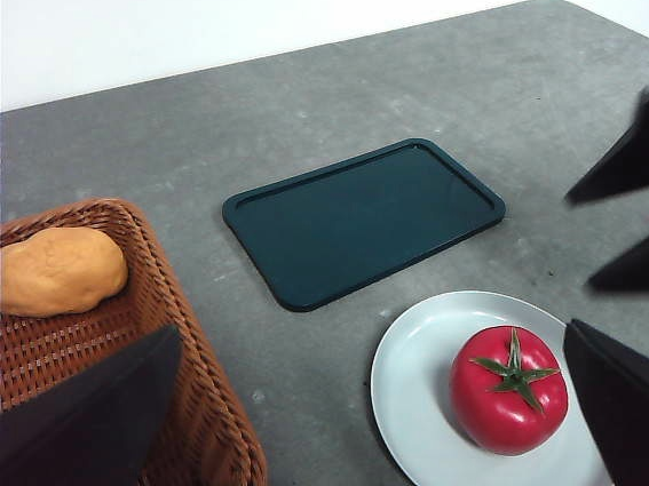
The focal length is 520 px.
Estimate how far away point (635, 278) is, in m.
0.24
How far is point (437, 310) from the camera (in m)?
0.45
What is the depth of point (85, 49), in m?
0.64
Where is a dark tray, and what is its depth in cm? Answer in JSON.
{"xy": [326, 231], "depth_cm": 51.7}
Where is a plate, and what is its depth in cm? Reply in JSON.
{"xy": [426, 440], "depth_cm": 37.0}
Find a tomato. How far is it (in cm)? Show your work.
Location: (507, 383)
Endpoints: (455, 415), (558, 364)
Size in the image = √((558 - 455)² + (415 - 364)²) = 115 px
Real size ≈ 8.0 cm
Distance = focal length × real size / size in the image = 520 × 8.0 / 115 = 36.2 cm
